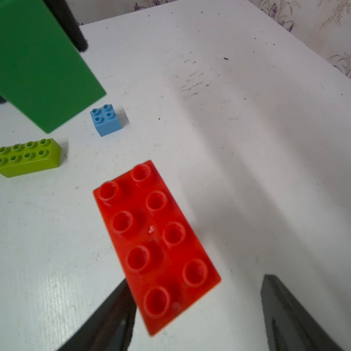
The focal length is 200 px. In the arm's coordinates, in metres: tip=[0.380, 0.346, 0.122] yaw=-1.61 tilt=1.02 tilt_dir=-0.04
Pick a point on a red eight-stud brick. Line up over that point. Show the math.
Red eight-stud brick: pixel (154, 237)
Going straight down, the gripper lands at: (198, 286)
Error right in the image ≈ -0.019 m
Error up in the image ≈ 0.015 m
Image right, in the arm's axes = (cos(yaw), sin(yaw)) = (cos(-1.61), sin(-1.61)) = (-0.039, -0.999)
Image up, in the arm's axes = (-sin(yaw), cos(yaw)) = (0.999, -0.039)
Move = error right · image right + error up · image up = -0.019 · (-0.039, -0.999) + 0.015 · (0.999, -0.039) = (0.016, 0.018) m
Target = tip + move = (0.380, 0.346) + (0.016, 0.018) = (0.396, 0.364) m
Distance to move = √(0.016² + 0.018²) = 0.024 m
Lined up before the move (within 0.02 m)? 0.024 ≥ 0.02, so no
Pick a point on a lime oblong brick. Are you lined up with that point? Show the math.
Lime oblong brick: pixel (27, 157)
Going straight down, the gripper lands at: (198, 286)
Error right in the image ≈ -0.208 m
Error up in the image ≈ 0.132 m
Image right, in the arm's axes = (cos(yaw), sin(yaw)) = (cos(-1.61), sin(-1.61)) = (-0.039, -0.999)
Image up, in the arm's axes = (-sin(yaw), cos(yaw)) = (0.999, -0.039)
Move = error right · image right + error up · image up = -0.208 · (-0.039, -0.999) + 0.132 · (0.999, -0.039) = (0.140, 0.203) m
Target = tip + move = (0.380, 0.346) + (0.140, 0.203) = (0.520, 0.549) m
Distance to move = √(0.140² + 0.203²) = 0.247 m
Lined up (within 0.02 m)? 0.247 ≥ 0.02, so no
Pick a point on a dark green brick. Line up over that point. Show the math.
Dark green brick: pixel (21, 63)
Going straight down, the gripper lands at: (198, 286)
Error right in the image ≈ -0.063 m
Error up in the image ≈ 0.058 m
Image right, in the arm's axes = (cos(yaw), sin(yaw)) = (cos(-1.61), sin(-1.61)) = (-0.039, -0.999)
Image up, in the arm's axes = (-sin(yaw), cos(yaw)) = (0.999, -0.039)
Move = error right · image right + error up · image up = -0.063 · (-0.039, -0.999) + 0.058 · (0.999, -0.039) = (0.060, 0.061) m
Target = tip + move = (0.380, 0.346) + (0.060, 0.061) = (0.440, 0.407) m
Distance to move = √(0.060² + 0.061²) = 0.086 m
Lined up before the move (within 0.02 m)? 0.086 ≥ 0.02, so no
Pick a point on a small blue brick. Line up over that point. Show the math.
Small blue brick: pixel (105, 119)
Going straight down, the gripper lands at: (198, 286)
Error right in the image ≈ -0.130 m
Error up in the image ≈ 0.195 m
Image right, in the arm's axes = (cos(yaw), sin(yaw)) = (cos(-1.61), sin(-1.61)) = (-0.039, -0.999)
Image up, in the arm's axes = (-sin(yaw), cos(yaw)) = (0.999, -0.039)
Move = error right · image right + error up · image up = -0.130 · (-0.039, -0.999) + 0.195 · (0.999, -0.039) = (0.200, 0.122) m
Target = tip + move = (0.380, 0.346) + (0.200, 0.122) = (0.580, 0.468) m
Distance to move = √(0.200² + 0.122²) = 0.234 m
Lined up before the move (within 0.02 m)? 0.234 ≥ 0.02, so no
